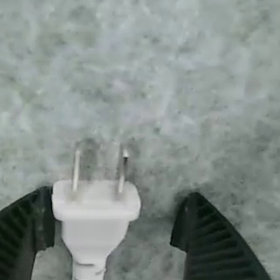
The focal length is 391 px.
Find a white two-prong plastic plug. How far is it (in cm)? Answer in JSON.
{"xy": [96, 203], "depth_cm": 10.7}
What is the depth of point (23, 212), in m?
0.107
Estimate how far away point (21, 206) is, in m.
0.108
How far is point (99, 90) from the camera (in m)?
0.104
